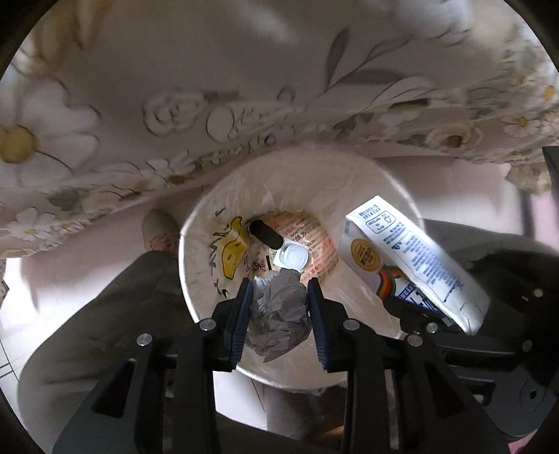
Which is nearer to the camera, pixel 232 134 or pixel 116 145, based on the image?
pixel 116 145

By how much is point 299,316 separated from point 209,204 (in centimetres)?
13.2

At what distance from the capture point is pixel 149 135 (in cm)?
8.1

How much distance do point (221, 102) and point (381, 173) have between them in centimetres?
17.2

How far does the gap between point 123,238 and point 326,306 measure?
530mm

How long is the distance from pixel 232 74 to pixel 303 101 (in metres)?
0.044

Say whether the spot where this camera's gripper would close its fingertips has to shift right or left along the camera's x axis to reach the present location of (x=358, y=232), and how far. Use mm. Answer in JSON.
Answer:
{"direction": "right", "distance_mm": 51}

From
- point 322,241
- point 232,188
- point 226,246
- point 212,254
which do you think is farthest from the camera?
point 322,241

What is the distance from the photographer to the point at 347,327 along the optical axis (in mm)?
76

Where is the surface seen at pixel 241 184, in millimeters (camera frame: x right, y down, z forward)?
(-39, -45, 197)

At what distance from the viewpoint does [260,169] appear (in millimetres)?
193

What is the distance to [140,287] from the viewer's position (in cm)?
22.6

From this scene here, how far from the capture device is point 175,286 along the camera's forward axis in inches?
10.68

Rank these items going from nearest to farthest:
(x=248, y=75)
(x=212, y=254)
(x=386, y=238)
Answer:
(x=248, y=75) → (x=386, y=238) → (x=212, y=254)

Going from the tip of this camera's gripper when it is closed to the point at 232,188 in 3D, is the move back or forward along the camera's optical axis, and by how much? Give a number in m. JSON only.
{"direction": "forward", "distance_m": 0.064}

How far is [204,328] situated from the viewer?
7.4 centimetres

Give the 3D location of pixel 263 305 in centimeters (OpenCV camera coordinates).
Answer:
(-0.9, 3.6, 10.0)

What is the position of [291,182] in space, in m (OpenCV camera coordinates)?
(0.012, -0.059, 0.251)

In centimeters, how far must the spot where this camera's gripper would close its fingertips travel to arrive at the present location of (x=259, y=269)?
32.7

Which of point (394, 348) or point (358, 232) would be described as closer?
point (394, 348)

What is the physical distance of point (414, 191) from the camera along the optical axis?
0.495m

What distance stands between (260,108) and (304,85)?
0.091 ft

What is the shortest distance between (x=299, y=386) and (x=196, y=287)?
0.147 meters

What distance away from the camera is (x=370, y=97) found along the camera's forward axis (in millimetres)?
95

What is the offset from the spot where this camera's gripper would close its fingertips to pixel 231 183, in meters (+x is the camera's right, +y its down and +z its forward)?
(-0.045, -0.079, 0.055)

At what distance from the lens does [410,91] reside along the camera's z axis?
8.4cm

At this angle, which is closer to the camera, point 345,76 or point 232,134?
point 345,76
